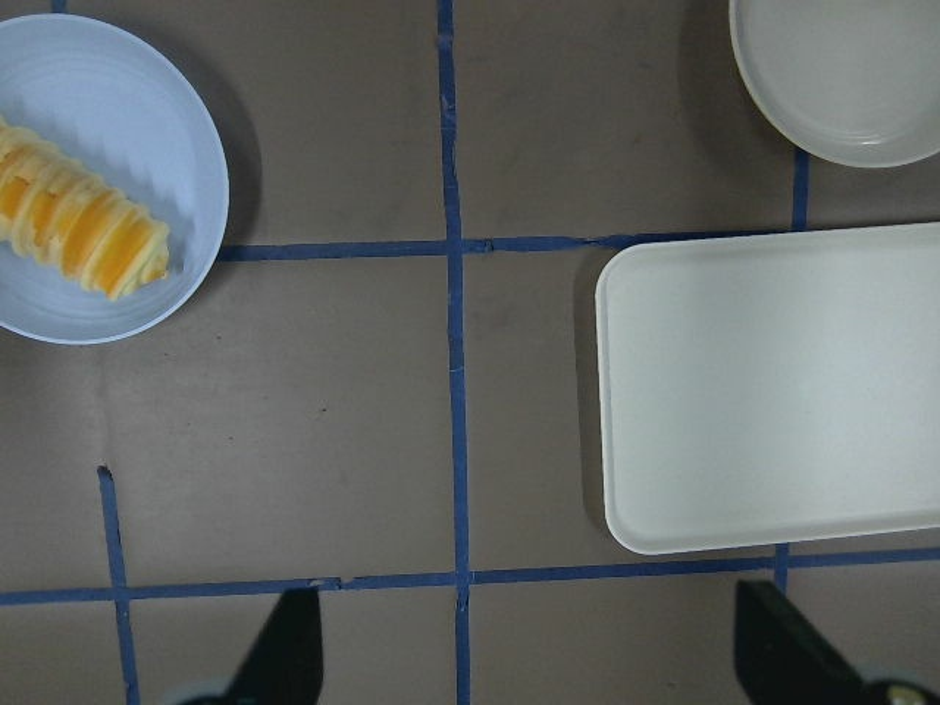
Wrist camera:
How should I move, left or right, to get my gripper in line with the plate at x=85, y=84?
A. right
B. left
B
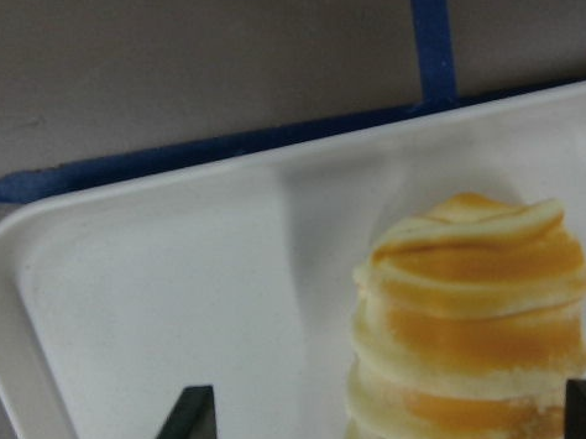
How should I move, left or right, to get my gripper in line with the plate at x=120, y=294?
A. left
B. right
A
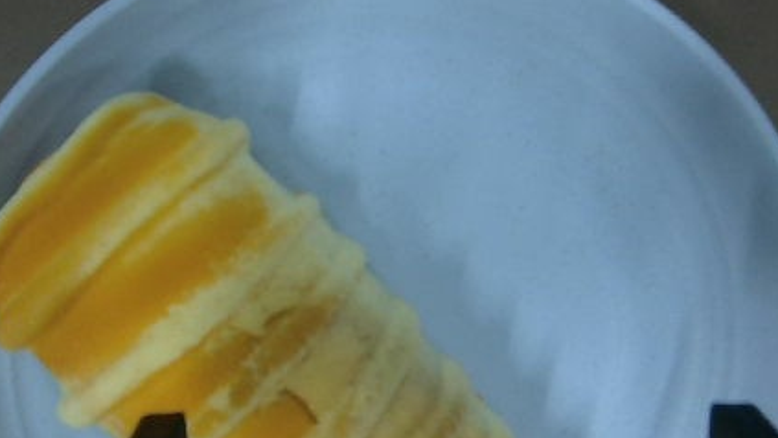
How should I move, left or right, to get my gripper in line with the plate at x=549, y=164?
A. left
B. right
B
